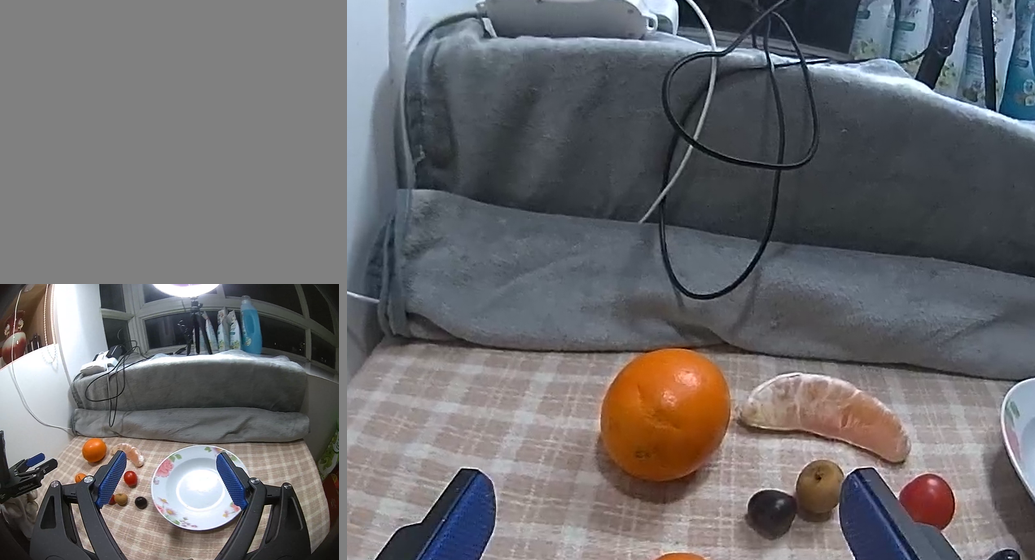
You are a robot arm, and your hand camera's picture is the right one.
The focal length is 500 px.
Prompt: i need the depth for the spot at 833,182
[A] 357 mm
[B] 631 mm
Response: [A] 357 mm

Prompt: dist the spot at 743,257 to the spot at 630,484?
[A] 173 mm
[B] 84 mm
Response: [A] 173 mm

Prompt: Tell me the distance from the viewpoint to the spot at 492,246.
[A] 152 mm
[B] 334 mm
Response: [B] 334 mm

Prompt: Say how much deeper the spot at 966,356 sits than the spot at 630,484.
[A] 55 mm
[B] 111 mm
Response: [B] 111 mm

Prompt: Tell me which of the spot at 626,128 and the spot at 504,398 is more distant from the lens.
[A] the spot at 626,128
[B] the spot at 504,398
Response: [A] the spot at 626,128

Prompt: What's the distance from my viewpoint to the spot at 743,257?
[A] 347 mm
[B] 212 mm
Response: [A] 347 mm

